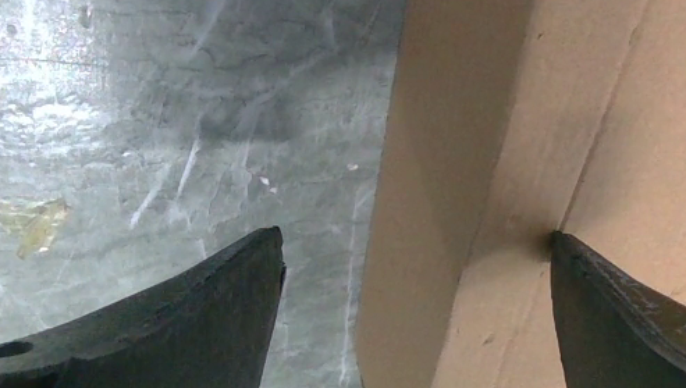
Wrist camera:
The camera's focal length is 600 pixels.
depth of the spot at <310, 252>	20.6 cm
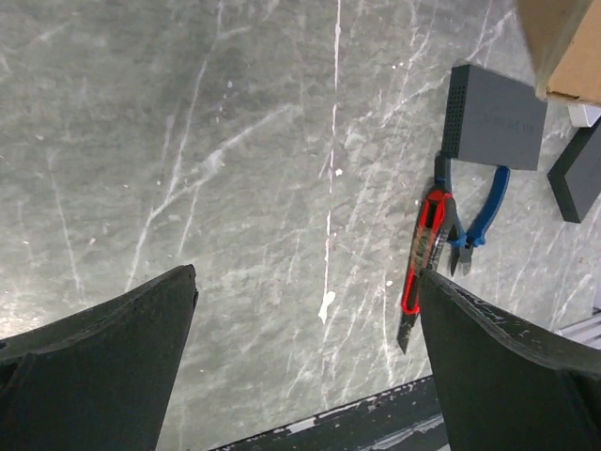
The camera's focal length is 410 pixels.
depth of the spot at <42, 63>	26.6 cm
